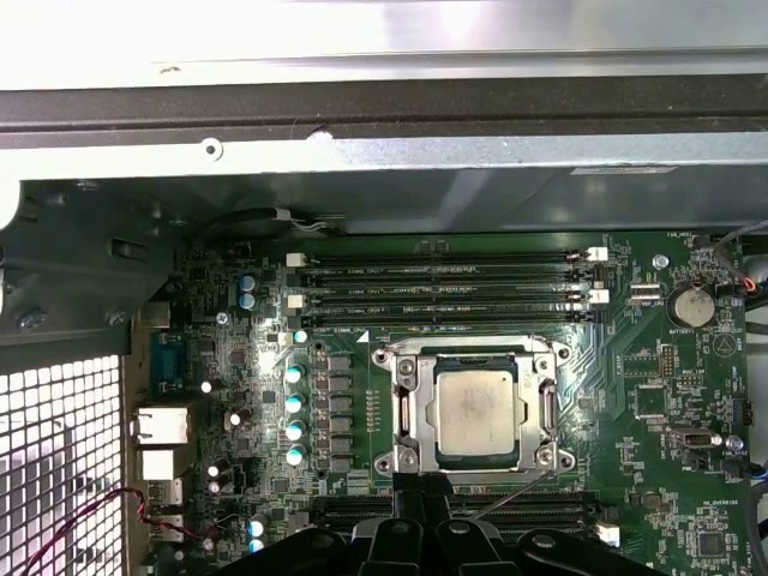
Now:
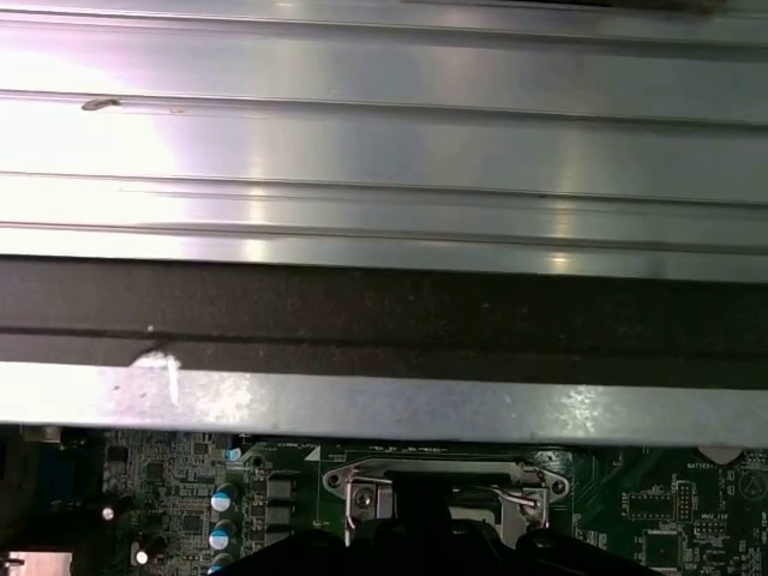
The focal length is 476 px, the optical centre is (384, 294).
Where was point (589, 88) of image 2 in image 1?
[575, 27]
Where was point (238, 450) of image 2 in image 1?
[304, 333]
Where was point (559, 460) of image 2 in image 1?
[563, 330]
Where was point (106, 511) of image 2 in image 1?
[204, 385]
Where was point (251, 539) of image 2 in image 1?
[317, 407]
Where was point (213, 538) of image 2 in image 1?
[288, 403]
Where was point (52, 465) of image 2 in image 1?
[159, 352]
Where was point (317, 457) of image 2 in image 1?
[366, 339]
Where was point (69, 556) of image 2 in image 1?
[184, 410]
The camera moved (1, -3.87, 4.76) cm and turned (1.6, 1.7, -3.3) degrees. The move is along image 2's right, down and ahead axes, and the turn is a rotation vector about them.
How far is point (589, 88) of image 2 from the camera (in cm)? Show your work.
Match in image 1: (575, 27)
Lens distortion: small
Without the rotation = (575, 27) rotated by (-1.6, -1.7, 3.3) degrees = (570, 58)
Disparity in y = 58 − 88 = -30 px
Pixels from centre = 58 − 294 = -236 px
Depth = (focal length × move down − pixels from centre × move ahead) / disparity = (476 × (-3.87) − (-236) × 4.76) / (-30) = (-1842.12 − (-1123.36)) / (-30) = -718.76 / (-30) = 24.0 cm
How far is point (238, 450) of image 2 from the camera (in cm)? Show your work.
Match in image 1: (304, 333)
Lens distortion: small
Without the rotation = (304, 333) rotated by (-1.6, -1.7, 3.3) degrees = (287, 342)
Disparity in y = 342 − 450 = -108 px
Pixels from centre = 342 − 294 = 48 px
Depth = (focal length × move down − pixels from centre × move ahead) / disparity = (476 × (-3.87) − 48 × 4.76) / (-108) = (-1842.12 − 228.48) / (-108) = -2070.6 / (-108) = 19.2 cm
